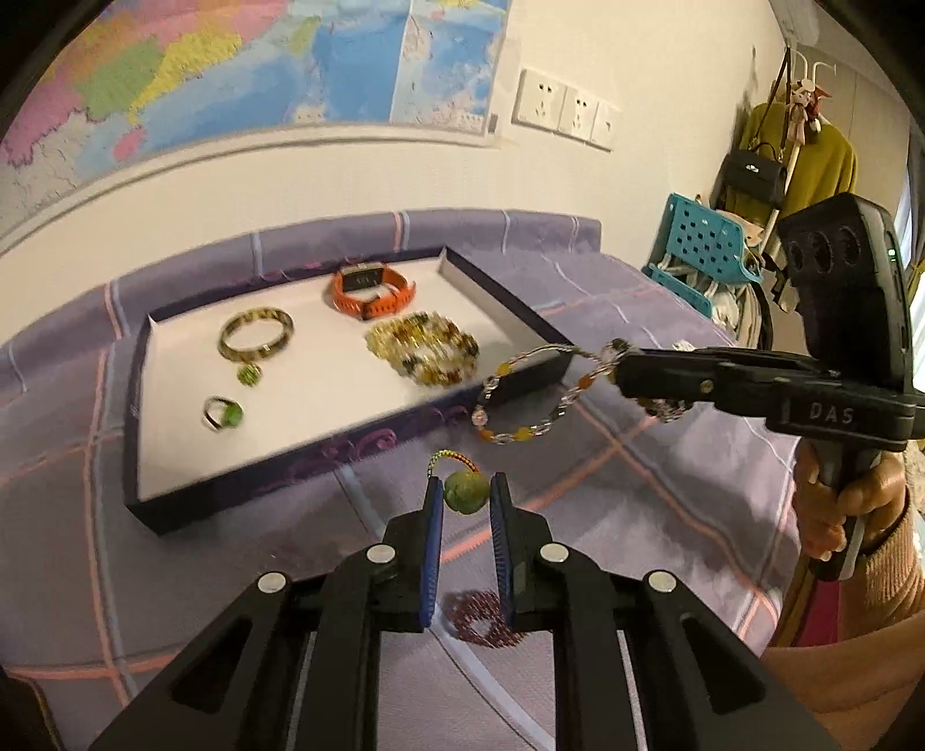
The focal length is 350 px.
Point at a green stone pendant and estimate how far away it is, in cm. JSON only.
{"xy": [467, 491], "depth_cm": 12.7}
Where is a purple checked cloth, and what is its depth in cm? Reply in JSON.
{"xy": [688, 512], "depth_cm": 19.6}
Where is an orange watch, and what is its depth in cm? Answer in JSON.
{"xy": [358, 277], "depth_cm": 29.7}
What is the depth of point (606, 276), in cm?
45.0
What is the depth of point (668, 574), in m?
0.066
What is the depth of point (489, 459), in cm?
20.6
